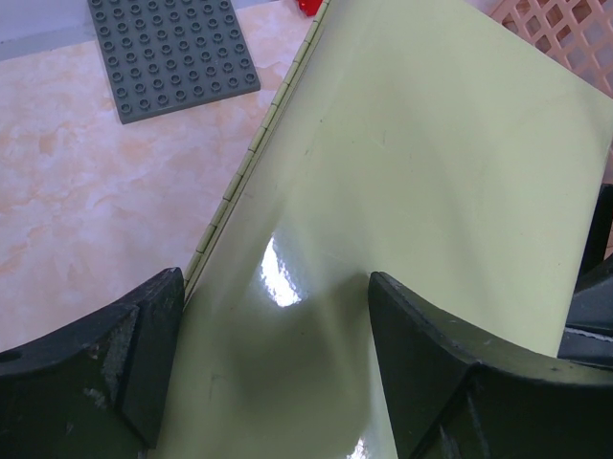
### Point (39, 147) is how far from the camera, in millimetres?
About 335 millimetres.

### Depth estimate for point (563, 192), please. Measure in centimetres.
About 19.4 centimetres.

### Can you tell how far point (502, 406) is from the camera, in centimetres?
About 6.3 centimetres.

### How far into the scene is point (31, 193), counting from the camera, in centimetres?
About 32.5 centimetres.

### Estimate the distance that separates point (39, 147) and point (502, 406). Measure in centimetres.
About 38.7 centimetres.

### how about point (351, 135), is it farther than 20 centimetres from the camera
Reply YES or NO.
NO.

